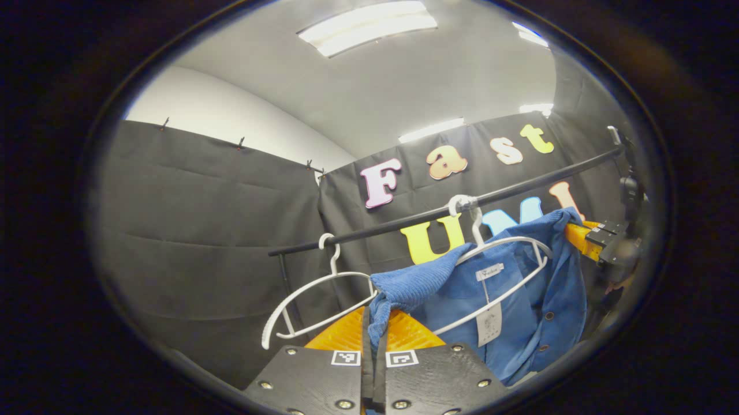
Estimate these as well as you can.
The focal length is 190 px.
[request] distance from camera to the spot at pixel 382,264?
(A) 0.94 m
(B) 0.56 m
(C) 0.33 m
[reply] (A) 0.94 m
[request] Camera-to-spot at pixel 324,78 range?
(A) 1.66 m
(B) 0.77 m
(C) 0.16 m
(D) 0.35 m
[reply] (A) 1.66 m
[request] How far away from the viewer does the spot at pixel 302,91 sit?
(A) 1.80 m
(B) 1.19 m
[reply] (A) 1.80 m
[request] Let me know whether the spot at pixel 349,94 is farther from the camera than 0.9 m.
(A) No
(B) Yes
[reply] (B) Yes
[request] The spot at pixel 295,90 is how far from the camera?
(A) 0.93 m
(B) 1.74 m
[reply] (B) 1.74 m
